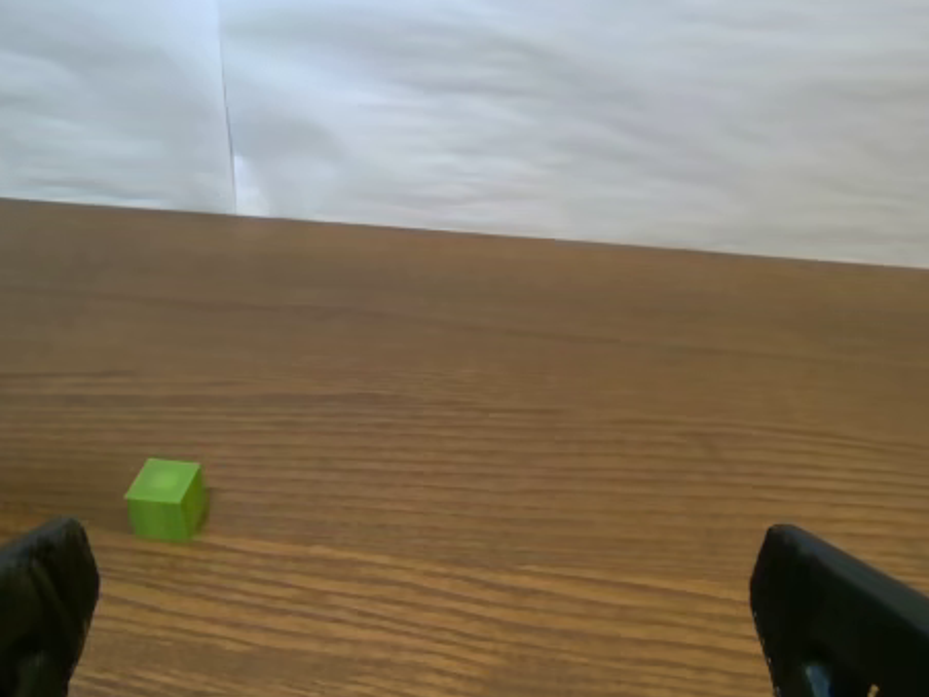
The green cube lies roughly 23.5 centimetres from the fingertips.
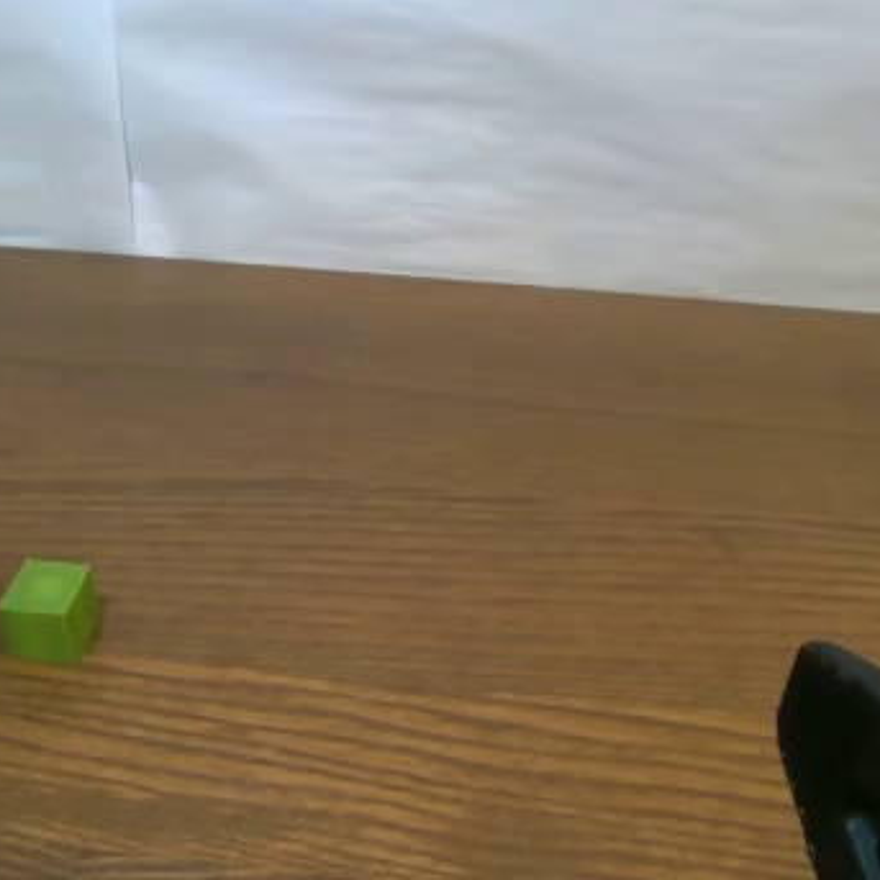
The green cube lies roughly 23.5 centimetres from the fingertips.
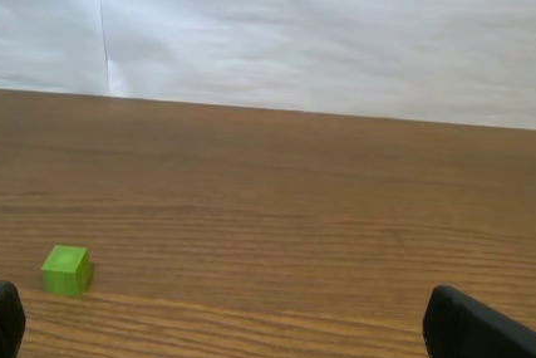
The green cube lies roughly 23.5 centimetres from the fingertips.
